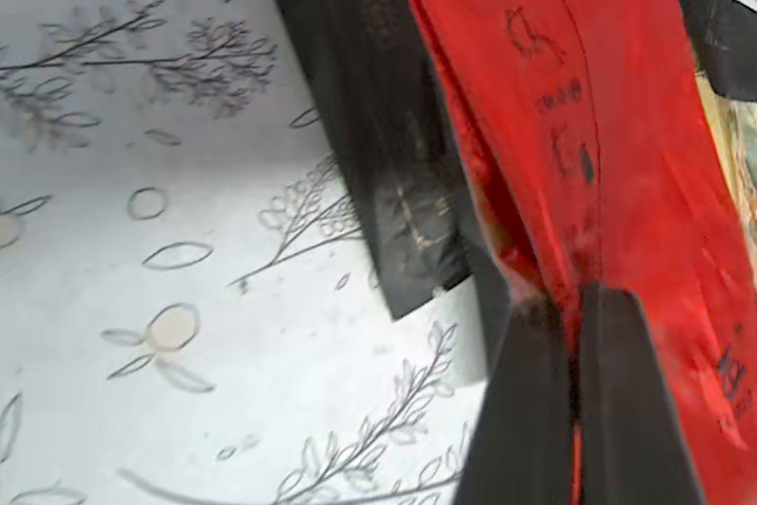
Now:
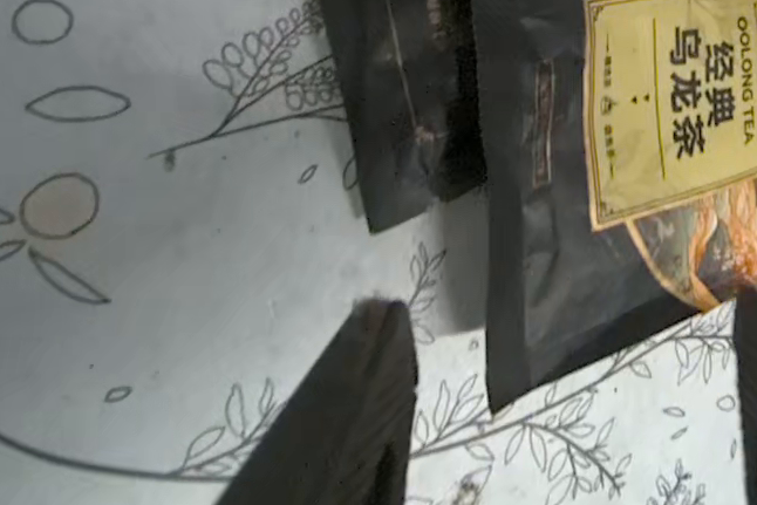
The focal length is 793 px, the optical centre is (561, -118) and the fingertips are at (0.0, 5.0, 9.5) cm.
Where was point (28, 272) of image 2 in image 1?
[157, 375]
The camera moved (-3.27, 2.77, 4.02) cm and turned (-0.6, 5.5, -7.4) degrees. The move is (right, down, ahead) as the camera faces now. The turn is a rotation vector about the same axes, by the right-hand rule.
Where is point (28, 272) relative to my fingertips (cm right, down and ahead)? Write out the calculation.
In image 1: (157, 375)
Lens distortion: small, but non-square pixels can throw off triangulation
Depth by eye ≈ 10.3 cm
Right of the camera ≈ -7.0 cm
Down from the camera ≈ 4.8 cm
Offset = (right, down, depth) − fingertips = (-7.0, 4.8, 10.3) − (0.0, 5.0, 9.5) = (-7.0, -0.2, 0.8) cm
Between the fingers? no
